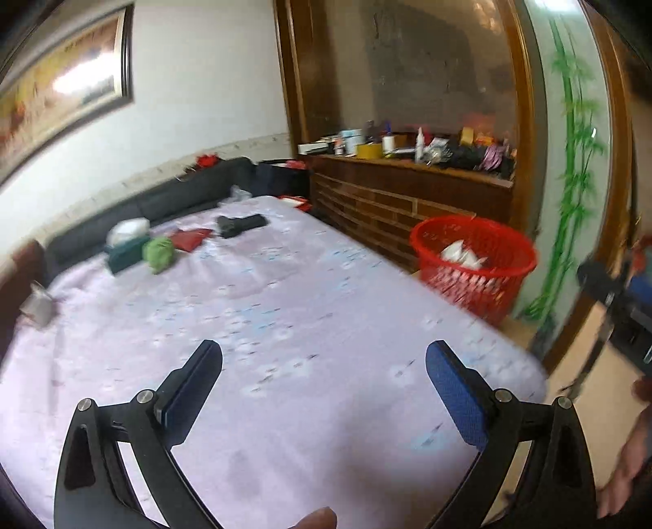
Question: Work out how far the black case near <241, 225> is from the camera's viewpoint. I need it in inches.
Answer: 21.8

Question: When you look at this photo, can you tell me which of the two, the red pouch near <190, 238> or point <371, 307>, is positioned farther away from the camera that took it?
Answer: red pouch near <190, 238>

Question: So how far away from us is the table near <285, 309> in this picture (inches)?
Answer: 11.9

Question: need distance the black case near <241, 225> to the tissue box near <126, 247>
I need it in inches.
Answer: 11.8

Question: Using depth, how far is the table near <285, 309> from the red pouch near <190, 238> (inches)?
Answer: 14.7

Question: how far is the green crumpled wad near <158, 253> from point <135, 164> in real life
I need it in inches.
Answer: 59.5

